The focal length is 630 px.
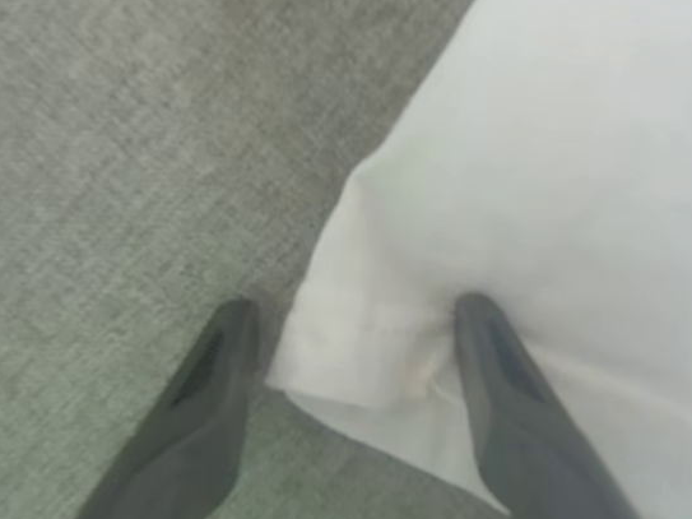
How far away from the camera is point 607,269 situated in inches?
4.30

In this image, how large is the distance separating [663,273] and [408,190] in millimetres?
48

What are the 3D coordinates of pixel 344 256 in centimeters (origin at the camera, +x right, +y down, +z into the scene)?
(0.0, 0.0, 10.2)

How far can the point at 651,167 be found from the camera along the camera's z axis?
0.106 m

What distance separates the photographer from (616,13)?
0.099 meters

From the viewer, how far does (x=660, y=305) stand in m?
0.109

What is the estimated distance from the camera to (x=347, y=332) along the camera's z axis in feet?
0.334

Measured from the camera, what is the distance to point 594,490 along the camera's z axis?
0.229ft

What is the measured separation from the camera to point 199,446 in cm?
7.8

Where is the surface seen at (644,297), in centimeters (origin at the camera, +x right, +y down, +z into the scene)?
(5.4, 0.7, 10.9)

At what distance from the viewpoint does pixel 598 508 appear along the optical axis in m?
0.068

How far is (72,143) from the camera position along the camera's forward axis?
0.335ft

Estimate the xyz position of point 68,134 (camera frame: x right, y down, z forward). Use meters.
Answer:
(-0.044, -0.020, 0.102)
